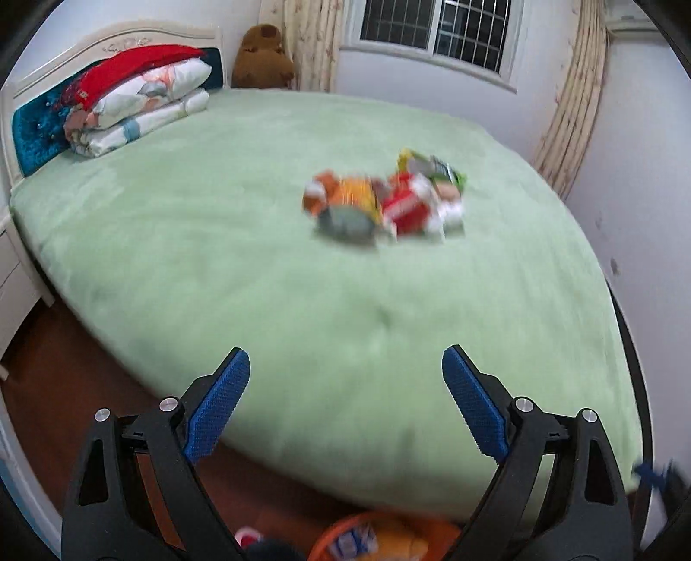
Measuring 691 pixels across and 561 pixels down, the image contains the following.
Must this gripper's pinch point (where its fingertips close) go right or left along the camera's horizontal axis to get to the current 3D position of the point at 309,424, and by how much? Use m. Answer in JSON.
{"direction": "left", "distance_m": 0.024}

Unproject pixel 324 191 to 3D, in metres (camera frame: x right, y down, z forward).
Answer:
(-0.025, -0.100, 0.285)

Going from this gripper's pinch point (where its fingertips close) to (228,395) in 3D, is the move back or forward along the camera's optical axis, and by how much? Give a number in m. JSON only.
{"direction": "back", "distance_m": 0.046}

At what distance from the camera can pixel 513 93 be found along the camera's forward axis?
1.451 meters

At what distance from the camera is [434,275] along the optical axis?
244 millimetres

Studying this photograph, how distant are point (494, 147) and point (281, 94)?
1.230 meters

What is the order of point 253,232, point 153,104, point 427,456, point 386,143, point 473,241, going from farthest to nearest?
point 153,104 → point 386,143 → point 473,241 → point 253,232 → point 427,456

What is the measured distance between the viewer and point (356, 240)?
0.886ft

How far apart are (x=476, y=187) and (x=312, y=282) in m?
0.413

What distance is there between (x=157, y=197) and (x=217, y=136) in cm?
38.4

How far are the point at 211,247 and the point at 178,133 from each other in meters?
0.749

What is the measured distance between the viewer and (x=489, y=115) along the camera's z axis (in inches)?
65.86

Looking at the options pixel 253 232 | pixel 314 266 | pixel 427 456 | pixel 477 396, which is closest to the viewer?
pixel 477 396

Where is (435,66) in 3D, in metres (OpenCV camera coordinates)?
(0.723, -1.760, 1.567)

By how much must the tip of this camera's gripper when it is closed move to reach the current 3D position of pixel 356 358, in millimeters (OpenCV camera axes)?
(6, 19, 47)

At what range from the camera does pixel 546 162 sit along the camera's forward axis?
1609mm

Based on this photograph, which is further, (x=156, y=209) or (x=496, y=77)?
(x=496, y=77)

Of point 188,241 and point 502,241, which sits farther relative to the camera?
point 502,241

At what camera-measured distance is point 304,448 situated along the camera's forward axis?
5.92 inches

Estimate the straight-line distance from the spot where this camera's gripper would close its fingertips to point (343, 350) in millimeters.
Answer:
53

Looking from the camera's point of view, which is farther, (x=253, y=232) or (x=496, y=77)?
(x=496, y=77)

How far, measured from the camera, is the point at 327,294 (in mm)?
213

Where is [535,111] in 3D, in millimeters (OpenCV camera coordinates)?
(1572, -1416, 1452)

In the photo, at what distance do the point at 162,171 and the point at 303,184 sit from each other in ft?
1.021

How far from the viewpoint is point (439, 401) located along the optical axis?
0.517 ft

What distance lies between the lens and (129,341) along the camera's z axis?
0.186 meters
